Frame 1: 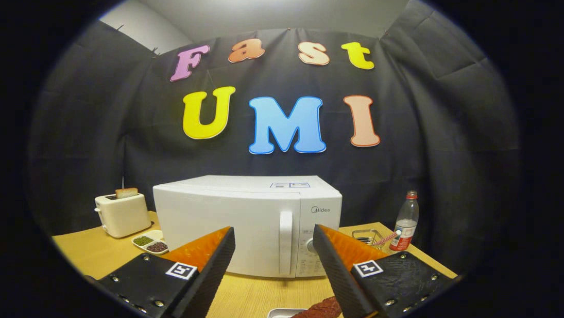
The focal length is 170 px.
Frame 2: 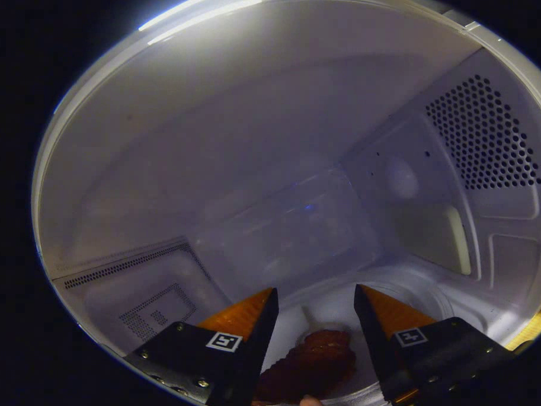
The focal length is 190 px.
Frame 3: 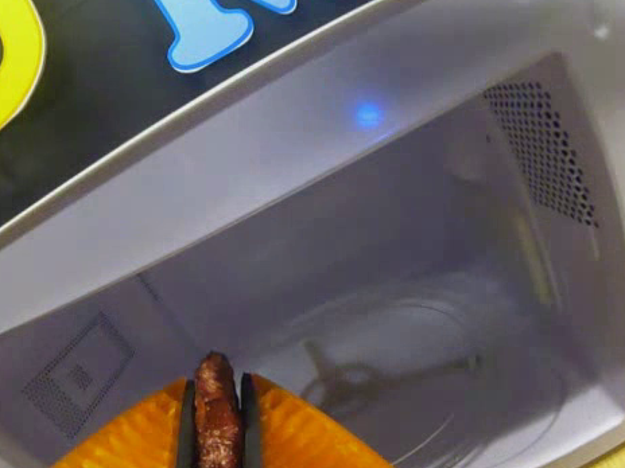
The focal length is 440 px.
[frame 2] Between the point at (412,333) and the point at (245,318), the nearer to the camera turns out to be the point at (412,333).
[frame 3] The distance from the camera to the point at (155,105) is 46.1cm.
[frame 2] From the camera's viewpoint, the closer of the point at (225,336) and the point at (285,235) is the point at (225,336).
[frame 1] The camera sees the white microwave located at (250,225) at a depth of 28.2cm.
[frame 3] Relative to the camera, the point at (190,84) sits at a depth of 45.6cm.
